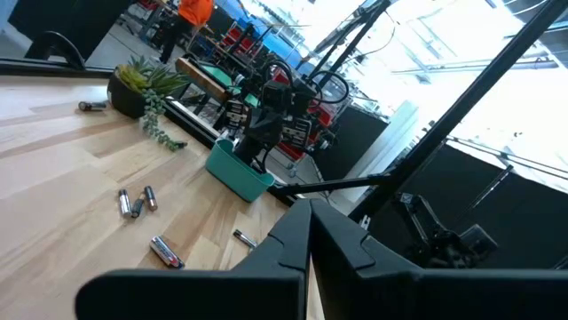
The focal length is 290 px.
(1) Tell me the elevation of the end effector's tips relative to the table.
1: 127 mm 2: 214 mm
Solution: 2
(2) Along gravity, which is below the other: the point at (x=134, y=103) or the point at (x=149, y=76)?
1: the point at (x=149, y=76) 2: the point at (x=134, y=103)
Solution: 2
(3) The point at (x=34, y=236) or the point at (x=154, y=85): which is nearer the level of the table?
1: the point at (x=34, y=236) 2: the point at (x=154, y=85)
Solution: 1
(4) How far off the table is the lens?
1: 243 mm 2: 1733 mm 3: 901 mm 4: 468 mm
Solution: 1
